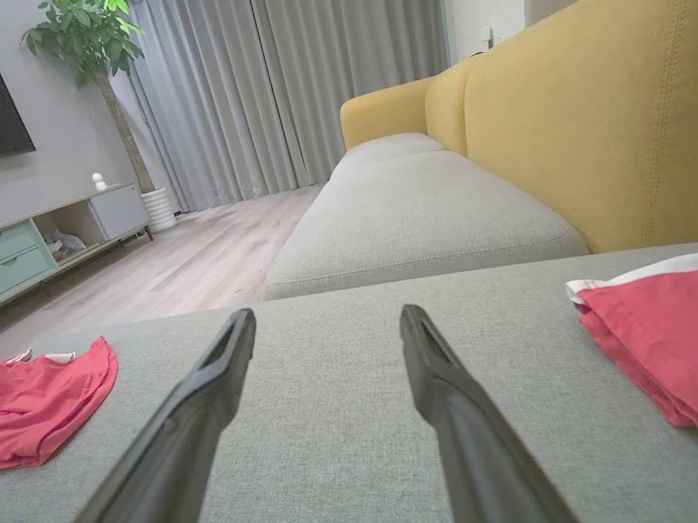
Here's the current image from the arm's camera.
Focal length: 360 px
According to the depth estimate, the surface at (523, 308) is 32.2 centimetres from the camera.
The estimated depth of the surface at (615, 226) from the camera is 55.6 centimetres.
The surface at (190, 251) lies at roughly 235.1 centimetres from the camera.
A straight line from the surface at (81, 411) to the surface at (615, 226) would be 71.0 centimetres long.
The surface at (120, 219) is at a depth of 262.0 centimetres.
